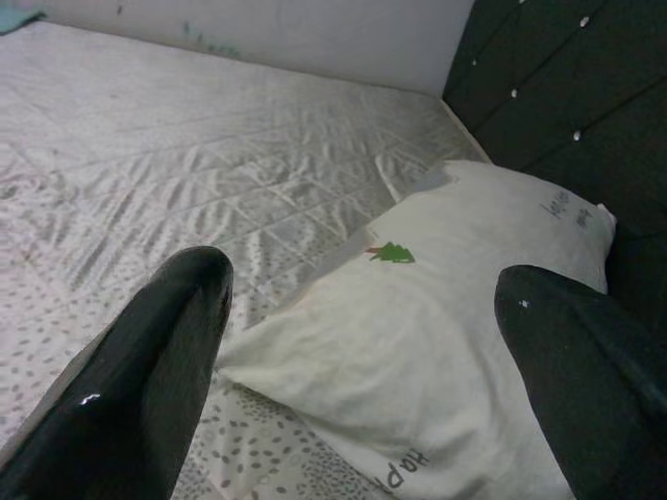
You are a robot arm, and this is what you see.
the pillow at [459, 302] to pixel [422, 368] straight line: 78 mm
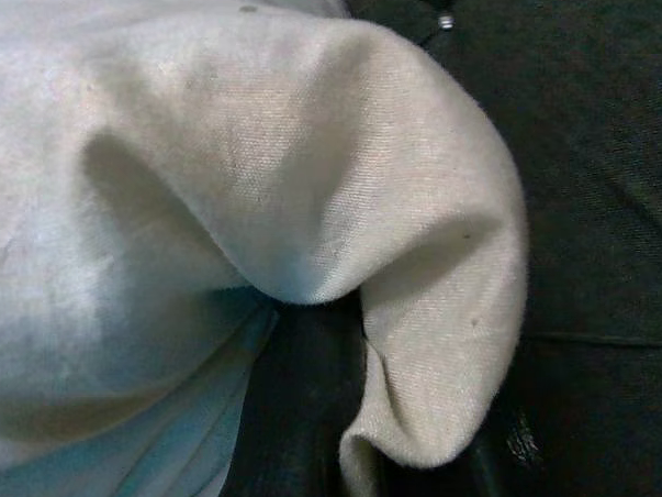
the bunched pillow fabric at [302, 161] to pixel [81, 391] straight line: 44 mm
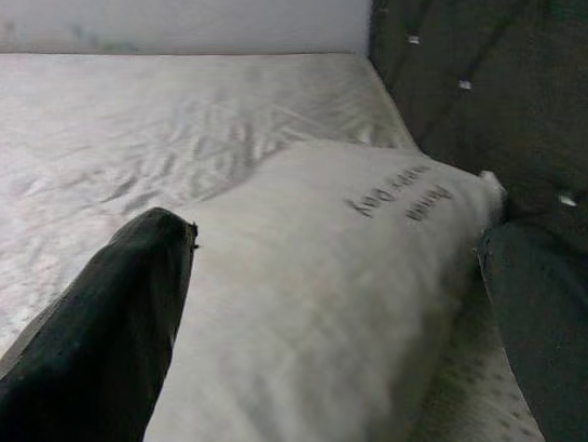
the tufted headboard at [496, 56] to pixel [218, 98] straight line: 657 mm
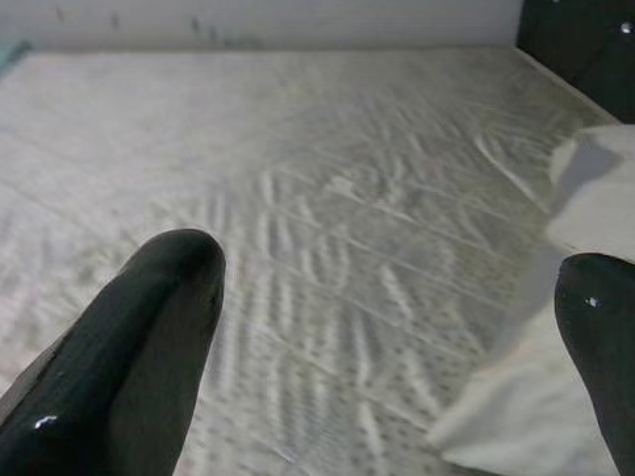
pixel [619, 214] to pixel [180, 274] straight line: 527 mm
